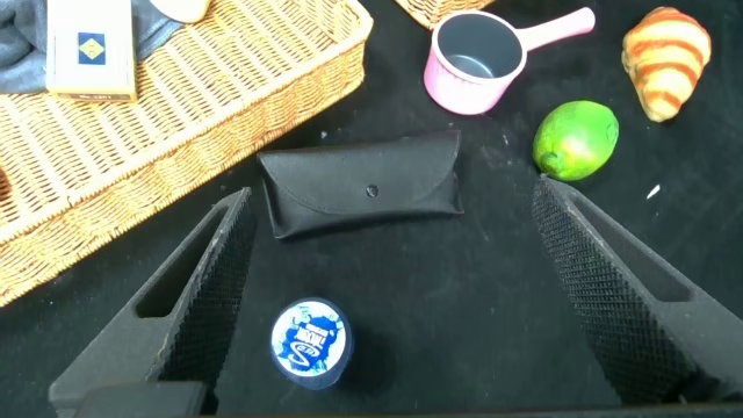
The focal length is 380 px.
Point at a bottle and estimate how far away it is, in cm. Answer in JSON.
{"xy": [310, 340], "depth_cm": 20.9}
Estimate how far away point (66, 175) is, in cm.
30.9
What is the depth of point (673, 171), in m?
0.370
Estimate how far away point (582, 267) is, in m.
0.102
